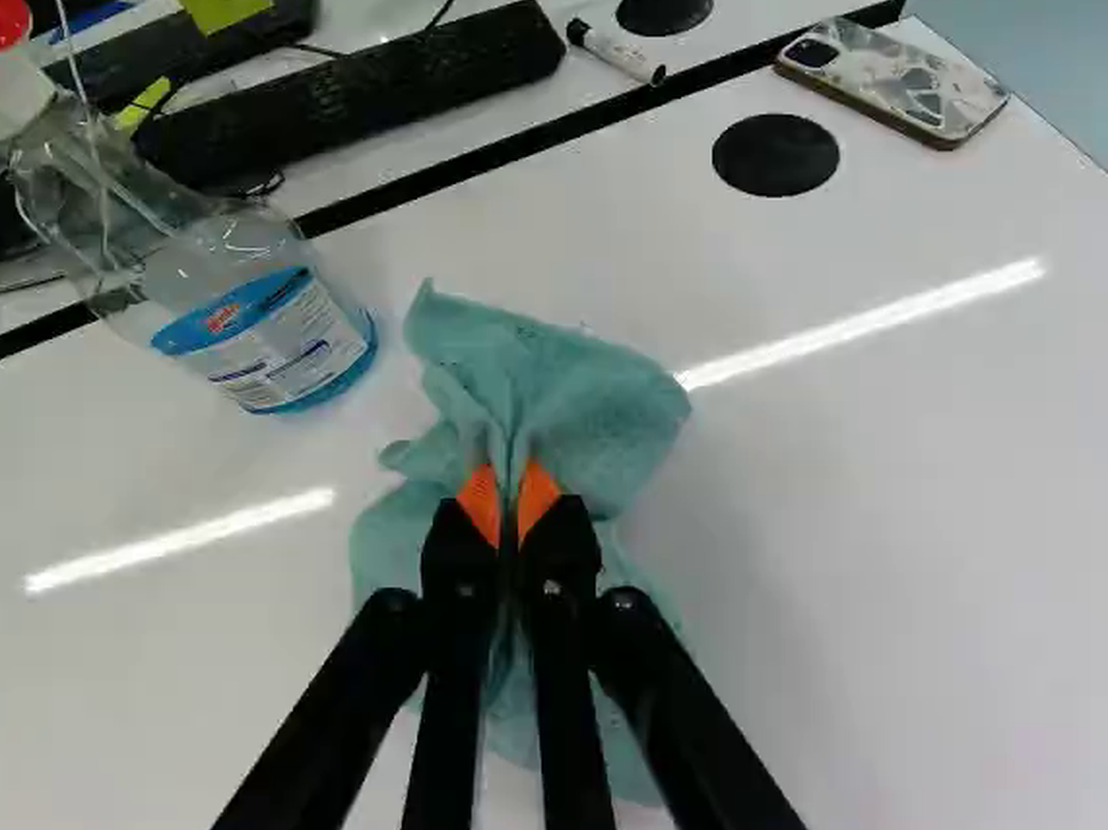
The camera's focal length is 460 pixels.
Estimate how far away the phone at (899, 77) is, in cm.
36.3
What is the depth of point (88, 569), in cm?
32.4
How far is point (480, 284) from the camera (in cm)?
36.4
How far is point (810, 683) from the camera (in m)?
0.225
